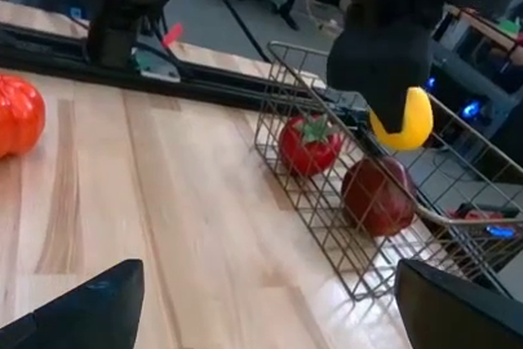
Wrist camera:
Operator: If one arm comes in from the left edge of the photo and another from the right, which arm is farther from the dark red apple, right or left? Answer in JSON.
Robot: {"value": "left"}
Operator: If this photo were flipped horizontally, which side would the dark red apple be on, right or left? Answer in JSON.
Robot: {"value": "left"}
